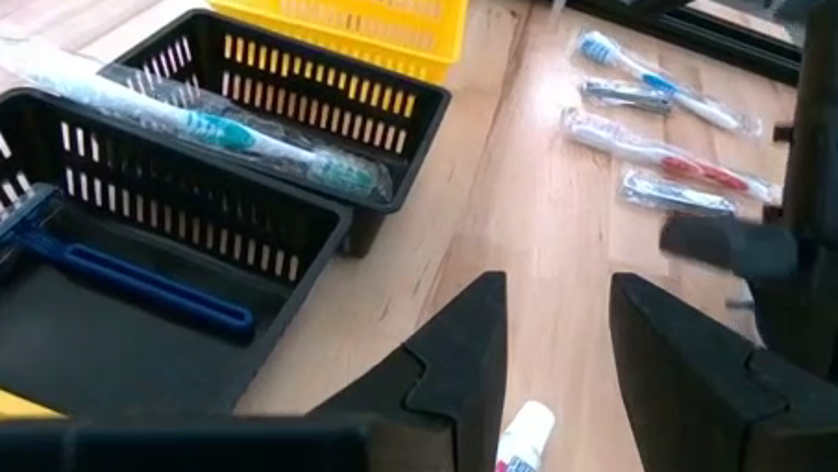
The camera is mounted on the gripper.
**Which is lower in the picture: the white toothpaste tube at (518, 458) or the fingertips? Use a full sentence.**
The white toothpaste tube at (518, 458) is lower in the picture.

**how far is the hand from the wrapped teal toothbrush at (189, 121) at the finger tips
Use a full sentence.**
From the end effector fingertips to the wrapped teal toothbrush at (189, 121) it is 24.2 cm.

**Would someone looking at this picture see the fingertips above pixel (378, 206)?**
No.

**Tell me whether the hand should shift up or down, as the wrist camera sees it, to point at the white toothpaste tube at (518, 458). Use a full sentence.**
Judging by the wrist camera, the tool tip reaches alignment with the white toothpaste tube at (518, 458) by moving down.

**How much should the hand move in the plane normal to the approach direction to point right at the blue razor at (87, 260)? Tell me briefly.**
Shift 19.3 cm to the left and 5.7 cm down.

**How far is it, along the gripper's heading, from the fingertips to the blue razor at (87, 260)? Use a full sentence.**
The approach depth from the fingertips to the blue razor at (87, 260) is about 13.6 cm.

